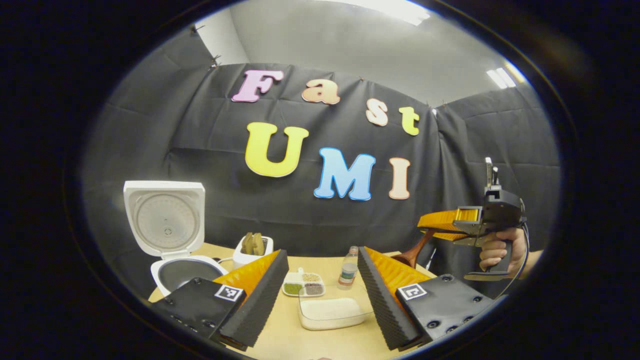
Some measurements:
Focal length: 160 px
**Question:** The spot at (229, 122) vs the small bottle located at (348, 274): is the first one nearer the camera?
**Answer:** No.

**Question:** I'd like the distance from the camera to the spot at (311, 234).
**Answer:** 94.6 centimetres.

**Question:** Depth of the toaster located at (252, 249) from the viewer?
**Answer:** 54.0 centimetres.

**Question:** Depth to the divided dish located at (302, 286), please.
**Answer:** 53.7 centimetres.

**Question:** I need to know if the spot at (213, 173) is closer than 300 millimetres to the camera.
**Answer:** No.

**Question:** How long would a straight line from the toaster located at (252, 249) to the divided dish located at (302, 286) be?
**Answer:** 27.7 centimetres.

